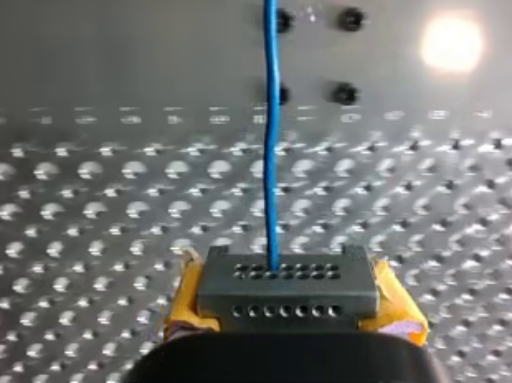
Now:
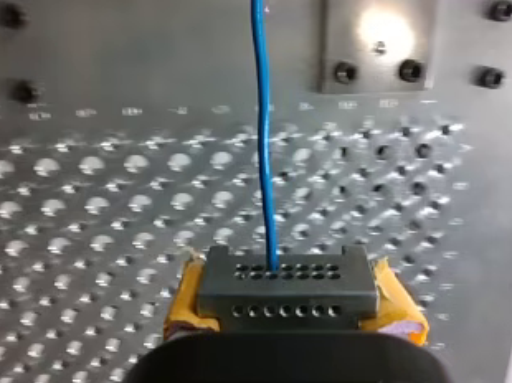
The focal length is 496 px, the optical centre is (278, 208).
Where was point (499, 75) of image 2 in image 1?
out of view
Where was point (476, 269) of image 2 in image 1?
out of view
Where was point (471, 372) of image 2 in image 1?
out of view
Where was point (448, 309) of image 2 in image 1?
out of view
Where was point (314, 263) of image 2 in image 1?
on the gripper
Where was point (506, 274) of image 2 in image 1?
out of view
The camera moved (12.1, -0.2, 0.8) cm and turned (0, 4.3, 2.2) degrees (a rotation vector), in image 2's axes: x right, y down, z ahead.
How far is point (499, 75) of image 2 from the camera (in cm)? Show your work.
In image 1: out of view, so can't triangulate
Depth by eye ≈ 23.6 cm
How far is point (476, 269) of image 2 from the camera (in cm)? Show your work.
In image 1: out of view, so can't triangulate
Depth by eye ≈ 28.0 cm
